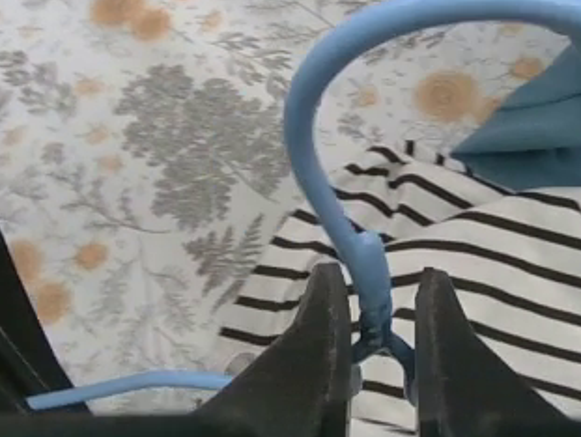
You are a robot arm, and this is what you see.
How far away from the viewer does the point at <142, 303> sit, in inches? No need to be exact. Answer: approx. 18 inches
How far away from the viewer does the point at <514, 253> sit, in inches? No need to be exact. Answer: approx. 14 inches
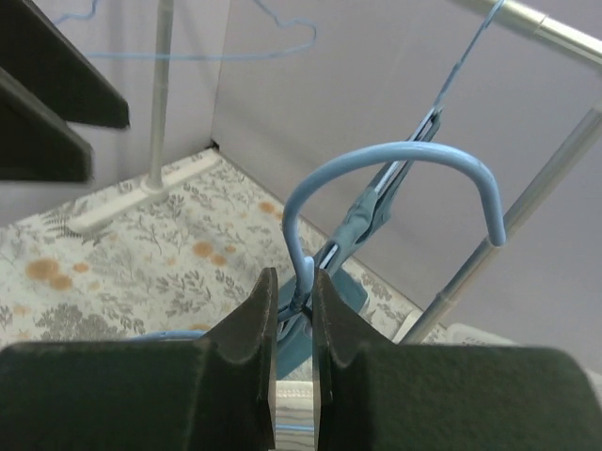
How far away from the viewer does the point at <520, 86> sit, in inches? No need to be exact. Answer: approx. 22 inches
How far away from the viewer does the point at <136, 55> sit, in inches? No need to be exact. Answer: approx. 27 inches
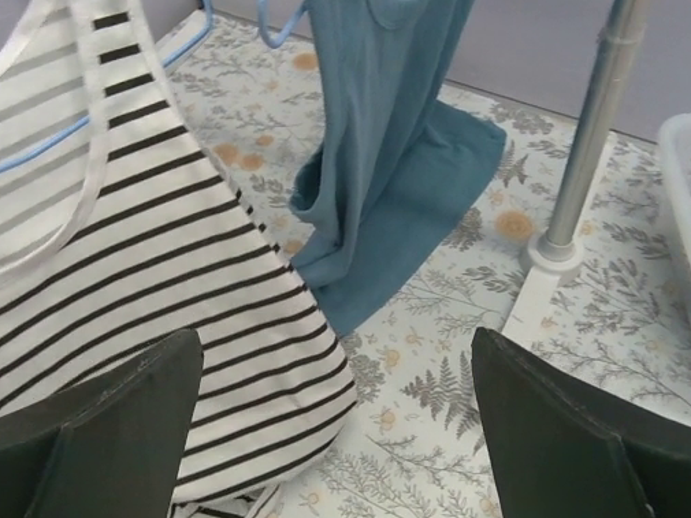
How far away from the viewer does the point at <498, 414> sit, in inches? No need to be exact. Answer: approx. 5 inches
How far away from the viewer does the point at <82, 19> sit, in inches? No need to be exact. Answer: approx. 11 inches
